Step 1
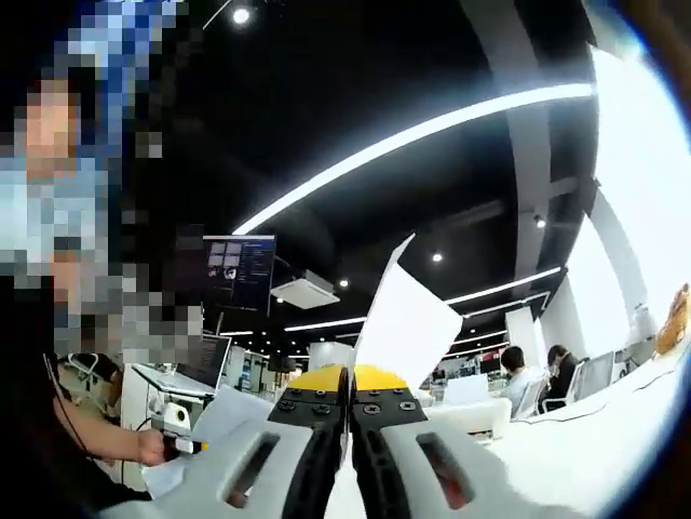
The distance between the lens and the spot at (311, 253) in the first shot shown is 11.1 feet.
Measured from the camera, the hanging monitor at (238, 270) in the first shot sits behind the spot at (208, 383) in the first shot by 0.8 feet.
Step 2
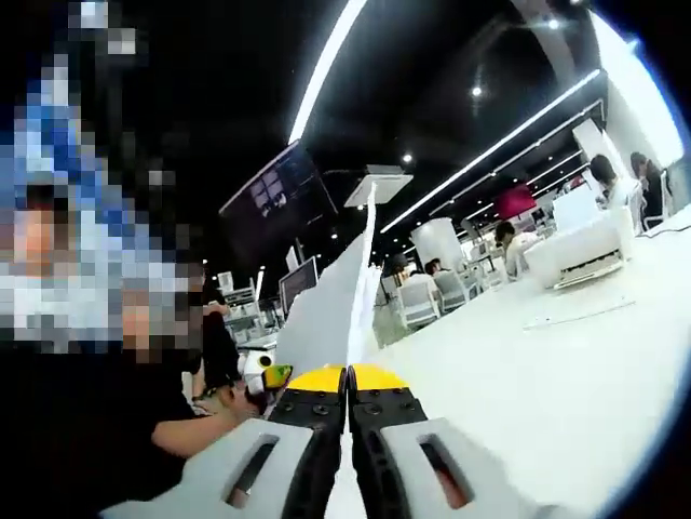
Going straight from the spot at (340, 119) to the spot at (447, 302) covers 8.8 feet.
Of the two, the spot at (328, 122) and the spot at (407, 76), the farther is the spot at (328, 122).
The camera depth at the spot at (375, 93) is 6.7 feet.
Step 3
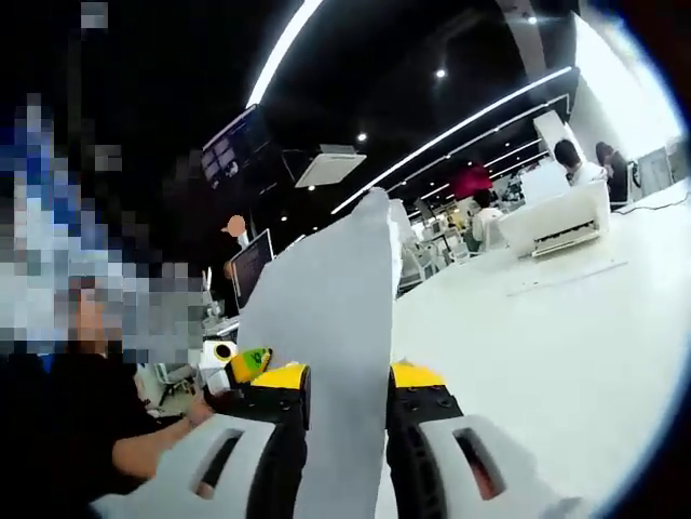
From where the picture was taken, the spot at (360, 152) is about 11.4 feet away.
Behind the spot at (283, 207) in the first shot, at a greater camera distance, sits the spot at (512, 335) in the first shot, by 6.3 feet.
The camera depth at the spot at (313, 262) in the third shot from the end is 11.7 feet.
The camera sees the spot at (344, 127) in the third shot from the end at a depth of 6.2 feet.
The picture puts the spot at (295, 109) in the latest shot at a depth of 7.3 feet.
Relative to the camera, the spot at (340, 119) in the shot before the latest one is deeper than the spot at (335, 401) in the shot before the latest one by 7.4 feet.
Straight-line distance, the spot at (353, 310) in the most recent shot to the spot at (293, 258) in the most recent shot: 0.3 feet.
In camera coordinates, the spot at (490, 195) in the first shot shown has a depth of 7.6 feet.
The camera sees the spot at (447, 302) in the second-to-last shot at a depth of 9.2 feet.
